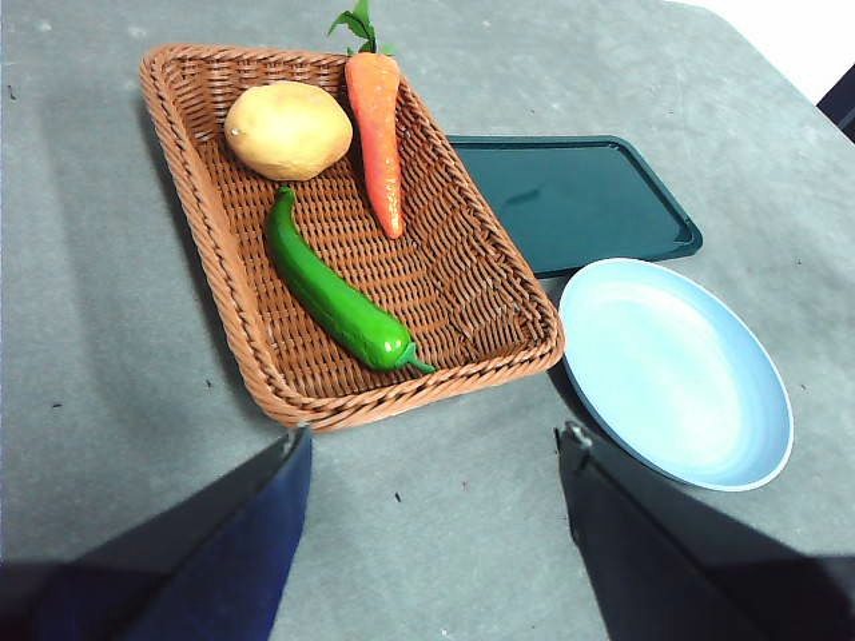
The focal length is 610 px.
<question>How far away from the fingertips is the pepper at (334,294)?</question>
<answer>The pepper at (334,294) sits 24 cm from the gripper's fingertips.</answer>
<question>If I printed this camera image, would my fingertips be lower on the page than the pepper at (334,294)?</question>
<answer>Yes.</answer>
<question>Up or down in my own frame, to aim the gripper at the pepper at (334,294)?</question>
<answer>In the end effector's frame, pointing straight at the pepper at (334,294) requires the gripper to move down.</answer>
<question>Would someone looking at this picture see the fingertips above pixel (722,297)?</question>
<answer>No.</answer>
